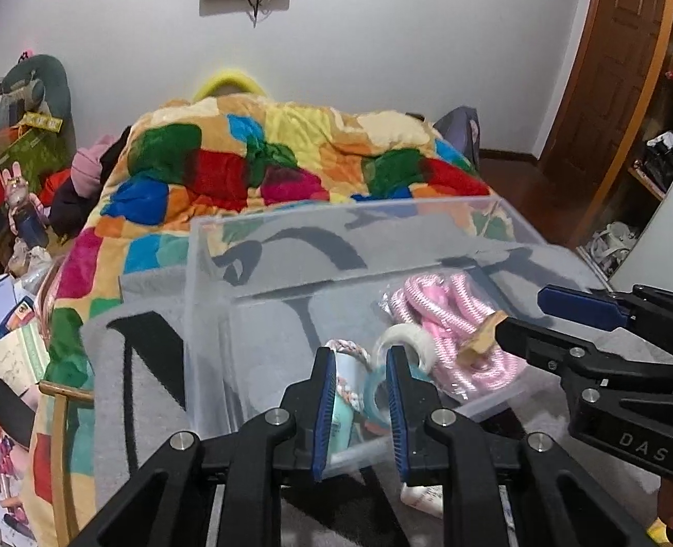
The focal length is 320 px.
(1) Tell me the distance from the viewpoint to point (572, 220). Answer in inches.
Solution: roughly 62.6 inches
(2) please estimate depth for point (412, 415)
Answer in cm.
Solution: roughly 8.1 centimeters
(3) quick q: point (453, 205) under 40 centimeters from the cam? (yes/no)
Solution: yes
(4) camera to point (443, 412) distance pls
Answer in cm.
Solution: roughly 7.7 centimeters
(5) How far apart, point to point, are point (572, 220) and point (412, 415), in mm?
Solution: roughly 2142 millimeters
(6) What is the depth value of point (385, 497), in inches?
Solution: roughly 5.8 inches
